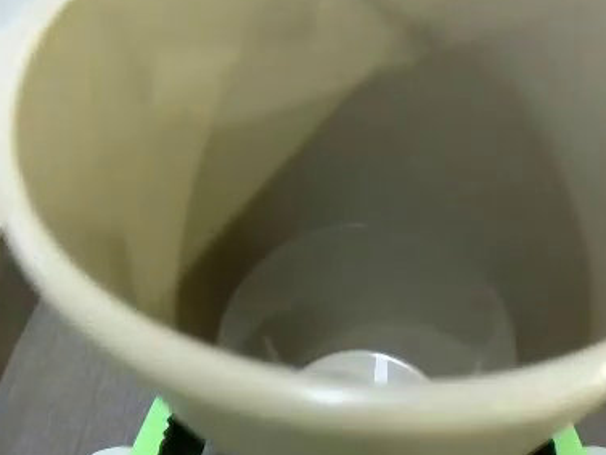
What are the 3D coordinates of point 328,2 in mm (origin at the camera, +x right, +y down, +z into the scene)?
(4, -39, 96)

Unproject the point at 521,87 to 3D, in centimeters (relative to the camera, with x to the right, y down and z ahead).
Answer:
(3.8, -2.5, 9.6)

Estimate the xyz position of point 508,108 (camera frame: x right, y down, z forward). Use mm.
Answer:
(37, -22, 100)

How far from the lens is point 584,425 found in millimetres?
180

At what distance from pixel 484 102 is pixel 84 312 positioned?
0.08 metres

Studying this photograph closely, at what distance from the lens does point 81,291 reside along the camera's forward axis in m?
0.05

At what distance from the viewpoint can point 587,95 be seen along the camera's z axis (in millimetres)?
86

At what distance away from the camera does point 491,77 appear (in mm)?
99

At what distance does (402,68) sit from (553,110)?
0.095ft

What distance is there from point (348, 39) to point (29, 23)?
14.21 inches

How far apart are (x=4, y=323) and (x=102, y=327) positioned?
0.649 ft

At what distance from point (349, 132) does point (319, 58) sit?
0.059 feet

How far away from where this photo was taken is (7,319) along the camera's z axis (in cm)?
21.7

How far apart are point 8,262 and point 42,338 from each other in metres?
0.04

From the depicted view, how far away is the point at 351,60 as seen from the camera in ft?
0.34

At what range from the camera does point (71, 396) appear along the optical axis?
203 mm

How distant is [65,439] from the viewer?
0.19 meters

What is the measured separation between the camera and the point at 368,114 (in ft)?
0.37
